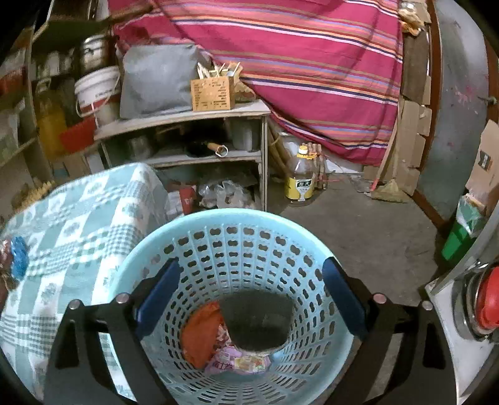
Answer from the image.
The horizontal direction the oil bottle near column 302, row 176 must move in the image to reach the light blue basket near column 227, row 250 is left.
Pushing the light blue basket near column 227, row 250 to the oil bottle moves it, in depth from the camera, farther
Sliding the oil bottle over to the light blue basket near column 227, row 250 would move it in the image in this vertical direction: down.
